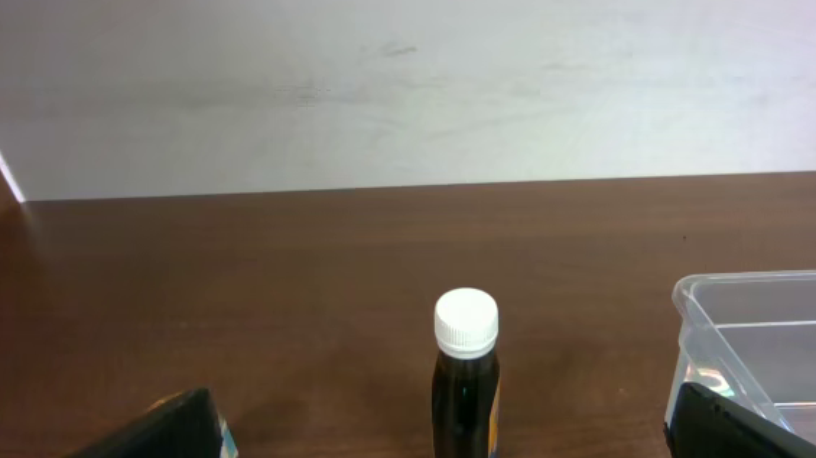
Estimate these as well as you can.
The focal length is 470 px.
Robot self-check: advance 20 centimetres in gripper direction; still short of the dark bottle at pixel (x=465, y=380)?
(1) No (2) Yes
1
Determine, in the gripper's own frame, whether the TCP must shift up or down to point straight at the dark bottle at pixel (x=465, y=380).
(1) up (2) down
2
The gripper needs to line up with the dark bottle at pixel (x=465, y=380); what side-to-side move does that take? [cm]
0.9 centimetres right
